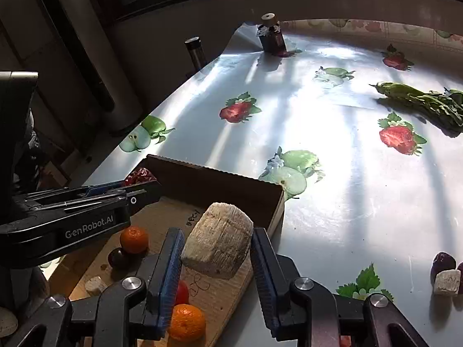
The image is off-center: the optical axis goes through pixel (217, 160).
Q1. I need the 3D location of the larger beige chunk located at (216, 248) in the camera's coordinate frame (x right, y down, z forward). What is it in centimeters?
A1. (0.1, 3.4, 10.4)

